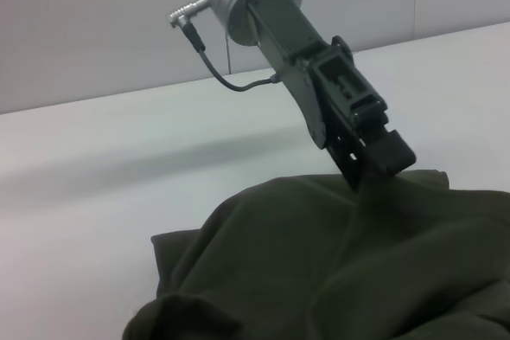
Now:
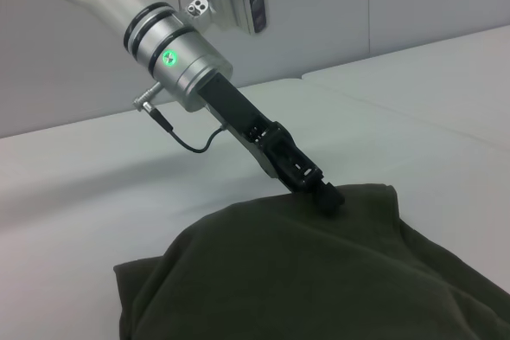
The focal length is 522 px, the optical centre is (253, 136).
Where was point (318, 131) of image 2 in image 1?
hidden
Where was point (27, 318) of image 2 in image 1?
[64, 283]
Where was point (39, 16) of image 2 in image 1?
out of view
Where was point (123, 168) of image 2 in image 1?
[163, 141]
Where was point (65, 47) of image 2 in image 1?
[110, 18]
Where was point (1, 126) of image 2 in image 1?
[44, 95]
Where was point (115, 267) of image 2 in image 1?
[152, 238]
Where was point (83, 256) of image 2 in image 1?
[122, 225]
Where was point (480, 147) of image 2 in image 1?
out of view
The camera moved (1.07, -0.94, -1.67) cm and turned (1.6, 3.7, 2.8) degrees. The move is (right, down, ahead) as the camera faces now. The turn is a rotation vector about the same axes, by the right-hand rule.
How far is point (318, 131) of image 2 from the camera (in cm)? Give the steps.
Match in image 1: hidden, so can't triangulate
Depth by eye ≈ 72.4 cm
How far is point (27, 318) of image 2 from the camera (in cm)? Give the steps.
Match in image 1: (64, 283)
Lens distortion: small
Without the rotation = (64, 283) rotated by (-1.6, -3.7, -2.8) degrees = (31, 313)
Disparity in y = 313 − 318 = -5 px, too small to triangulate
Depth by eye ≈ 40.8 cm
